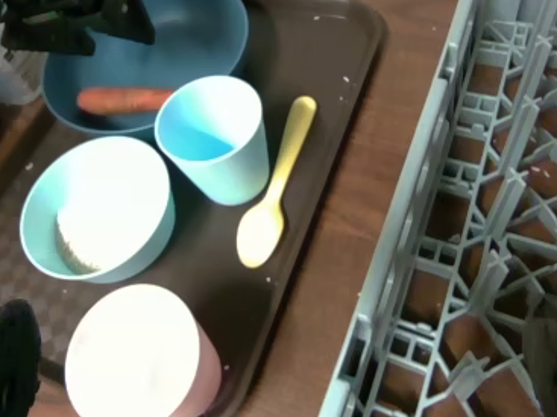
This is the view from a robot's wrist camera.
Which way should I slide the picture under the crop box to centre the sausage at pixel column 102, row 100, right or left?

right

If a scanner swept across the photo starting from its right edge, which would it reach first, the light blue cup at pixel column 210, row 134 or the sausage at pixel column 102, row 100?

the light blue cup

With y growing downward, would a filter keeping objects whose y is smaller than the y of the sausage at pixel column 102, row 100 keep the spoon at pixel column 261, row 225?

no

